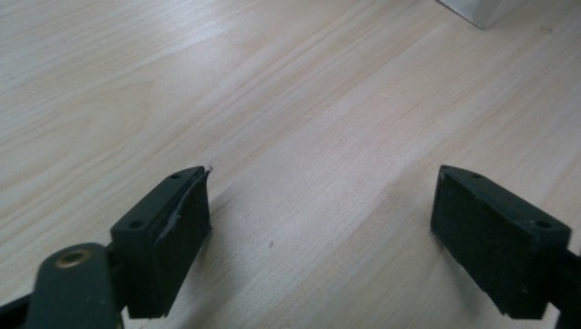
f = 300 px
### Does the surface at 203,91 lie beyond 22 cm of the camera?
No

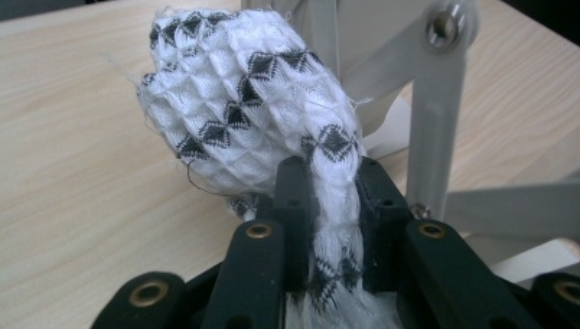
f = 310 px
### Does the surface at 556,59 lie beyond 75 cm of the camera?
No

